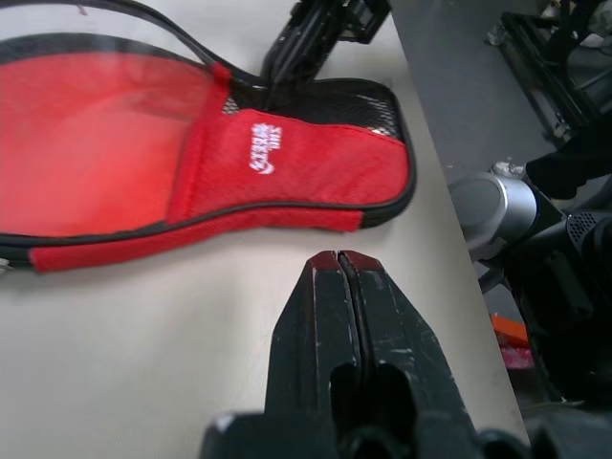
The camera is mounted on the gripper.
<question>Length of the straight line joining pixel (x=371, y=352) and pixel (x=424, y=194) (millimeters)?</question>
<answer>175 millimeters</answer>
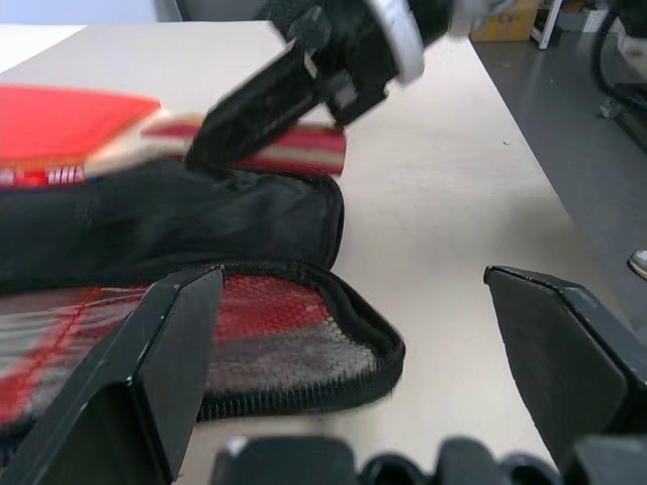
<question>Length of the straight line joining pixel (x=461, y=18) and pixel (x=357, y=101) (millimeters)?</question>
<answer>57 millimeters</answer>
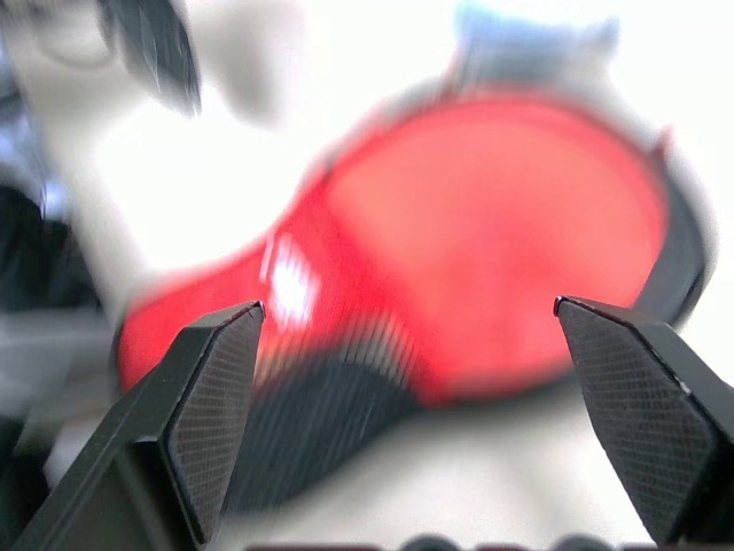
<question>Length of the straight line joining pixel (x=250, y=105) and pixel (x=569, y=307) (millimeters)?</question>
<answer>241 millimeters</answer>
